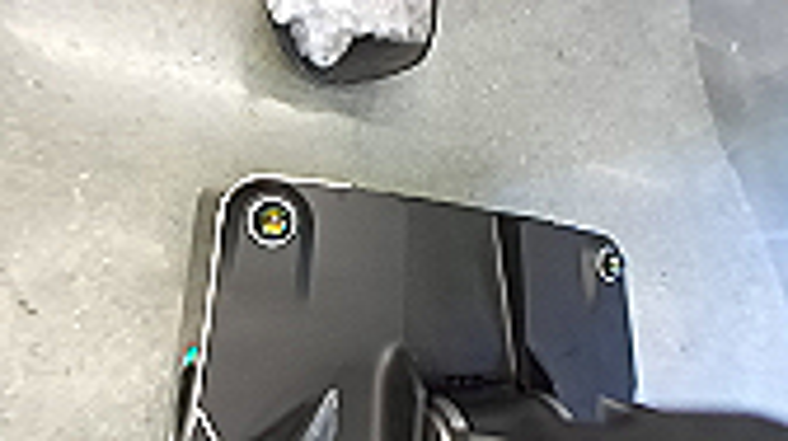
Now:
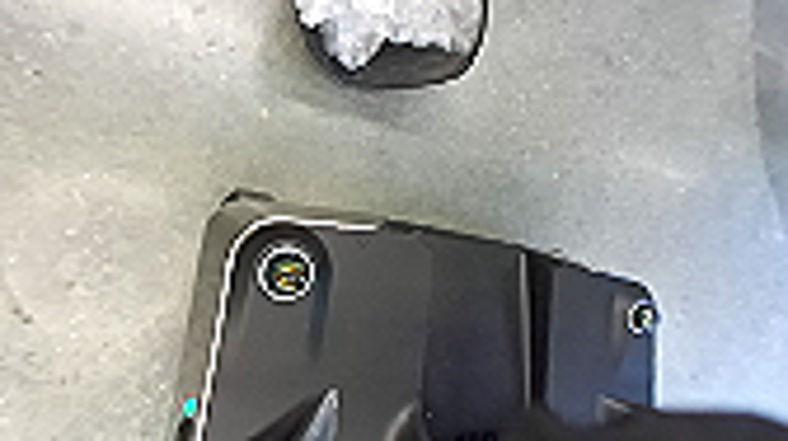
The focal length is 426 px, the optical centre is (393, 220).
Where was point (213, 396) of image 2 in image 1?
[212, 330]
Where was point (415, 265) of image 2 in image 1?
[389, 216]
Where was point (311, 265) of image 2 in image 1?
[293, 213]
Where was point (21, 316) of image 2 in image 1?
[26, 308]
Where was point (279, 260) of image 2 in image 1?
[264, 208]
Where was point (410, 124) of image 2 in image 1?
[383, 118]
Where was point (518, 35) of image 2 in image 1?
[473, 34]
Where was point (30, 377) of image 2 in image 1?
[35, 368]
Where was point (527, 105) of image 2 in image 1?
[490, 96]
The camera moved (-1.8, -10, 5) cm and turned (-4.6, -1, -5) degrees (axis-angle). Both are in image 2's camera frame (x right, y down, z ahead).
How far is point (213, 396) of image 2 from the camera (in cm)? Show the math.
Match in image 1: (212, 330)
Lens distortion: small
Without the rotation = (212, 330) rotated by (4.6, 1, 5) degrees = (216, 278)
Parallax in y = 278 - 396 = -118 px
Pixels from centre = 278 - 220 = 58 px
Depth = (focal length * move down - pixels from centre * move ahead) / parallax = (426 * (-10) - 58 * 5) / (-118) = (-4260 - 290) / (-118) = -4550 / (-118) = 38.6 cm
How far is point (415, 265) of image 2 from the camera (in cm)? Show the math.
Match in image 1: (389, 216)
Lens distortion: small
Without the rotation = (389, 216) rotated by (4.6, 1, 5) degrees = (398, 182)
Parallax in y = 182 - 265 = -83 px
Pixels from centre = 182 - 220 = -38 px
Depth = (focal length * move down - pixels from centre * move ahead) / parallax = (426 * (-10) - (-38) * 5) / (-83) = (-4260 - (-190)) / (-83) = -4070 / (-83) = 49.0 cm
